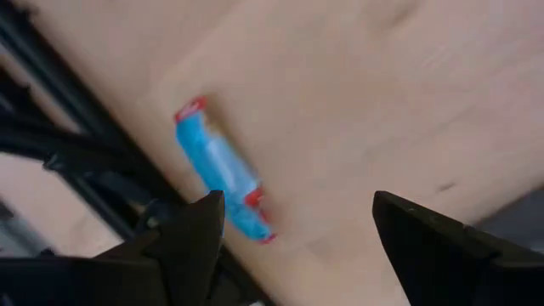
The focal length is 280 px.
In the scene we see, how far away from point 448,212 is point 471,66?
0.115 meters

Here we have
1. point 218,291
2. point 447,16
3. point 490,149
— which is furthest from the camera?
point 218,291

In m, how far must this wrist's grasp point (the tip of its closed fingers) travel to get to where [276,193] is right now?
0.135

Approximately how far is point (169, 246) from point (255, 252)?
22.0cm

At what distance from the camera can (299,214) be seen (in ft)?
0.810

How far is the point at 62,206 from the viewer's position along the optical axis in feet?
0.913

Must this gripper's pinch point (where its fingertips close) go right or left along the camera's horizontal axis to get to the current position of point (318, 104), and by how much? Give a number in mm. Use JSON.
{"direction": "right", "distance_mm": 24}

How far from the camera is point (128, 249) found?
0.060m

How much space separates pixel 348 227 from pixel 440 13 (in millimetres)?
175

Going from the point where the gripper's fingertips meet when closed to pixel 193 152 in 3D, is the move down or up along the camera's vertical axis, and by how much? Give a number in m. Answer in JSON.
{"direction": "up", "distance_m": 0.020}

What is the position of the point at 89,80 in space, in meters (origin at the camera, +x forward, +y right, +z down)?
(0.233, -0.157, -0.064)

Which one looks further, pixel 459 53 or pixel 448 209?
pixel 448 209

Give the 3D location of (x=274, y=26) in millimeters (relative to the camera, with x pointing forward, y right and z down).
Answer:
(196, 1, -92)

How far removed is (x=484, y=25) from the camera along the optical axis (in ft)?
0.581

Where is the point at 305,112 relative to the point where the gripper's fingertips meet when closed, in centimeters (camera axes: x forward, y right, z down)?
(10.5, 1.5, -5.1)

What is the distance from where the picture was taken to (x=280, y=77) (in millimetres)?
208

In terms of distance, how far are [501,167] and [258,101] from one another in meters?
0.191

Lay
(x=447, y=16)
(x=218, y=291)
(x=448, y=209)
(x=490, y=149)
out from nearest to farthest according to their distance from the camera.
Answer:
(x=447, y=16) → (x=490, y=149) → (x=448, y=209) → (x=218, y=291)

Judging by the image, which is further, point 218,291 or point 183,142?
point 218,291

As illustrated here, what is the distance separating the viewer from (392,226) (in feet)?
0.301

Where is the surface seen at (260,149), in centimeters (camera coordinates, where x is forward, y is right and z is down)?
(23.1, -1.1, -0.5)

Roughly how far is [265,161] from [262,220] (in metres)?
0.049

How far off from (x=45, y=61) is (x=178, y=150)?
12.7 centimetres

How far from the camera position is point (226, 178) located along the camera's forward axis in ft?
0.714

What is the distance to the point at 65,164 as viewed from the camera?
7.70 inches

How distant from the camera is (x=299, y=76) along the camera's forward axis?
20.5 cm
